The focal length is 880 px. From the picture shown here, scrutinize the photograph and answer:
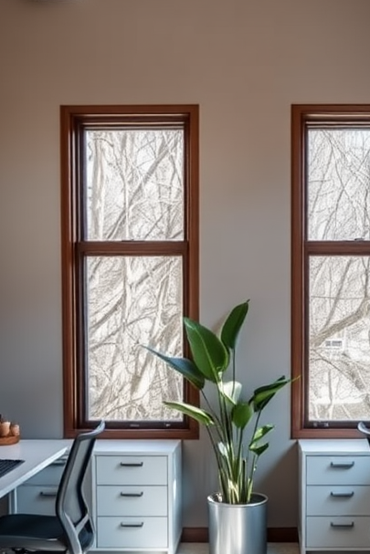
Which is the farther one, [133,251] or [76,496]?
[133,251]

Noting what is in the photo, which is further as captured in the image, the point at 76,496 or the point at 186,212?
the point at 186,212

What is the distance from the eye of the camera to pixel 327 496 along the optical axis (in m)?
4.58

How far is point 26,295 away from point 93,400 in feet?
2.36

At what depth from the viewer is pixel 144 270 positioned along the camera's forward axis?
5273 mm

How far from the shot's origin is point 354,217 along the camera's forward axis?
17.1 ft

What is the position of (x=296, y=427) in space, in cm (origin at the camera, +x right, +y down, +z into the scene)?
(65, 87, 504)

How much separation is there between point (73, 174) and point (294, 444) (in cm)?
201

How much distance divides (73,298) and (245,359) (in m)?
1.06

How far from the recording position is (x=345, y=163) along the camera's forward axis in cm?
523

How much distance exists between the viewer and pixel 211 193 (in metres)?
5.16

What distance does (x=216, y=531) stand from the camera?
4.60 metres

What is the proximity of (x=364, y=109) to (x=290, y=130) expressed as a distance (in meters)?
0.44

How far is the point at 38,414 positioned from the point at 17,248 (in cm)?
96

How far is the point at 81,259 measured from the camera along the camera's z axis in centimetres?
530

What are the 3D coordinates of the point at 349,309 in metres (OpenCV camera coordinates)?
(0.96, 0.19, 5.15)

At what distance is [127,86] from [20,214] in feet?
3.09

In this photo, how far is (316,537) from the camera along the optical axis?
15.0ft

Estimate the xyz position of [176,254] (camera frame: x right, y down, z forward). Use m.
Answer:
(-0.04, -0.12, 5.24)

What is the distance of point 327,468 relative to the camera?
459cm
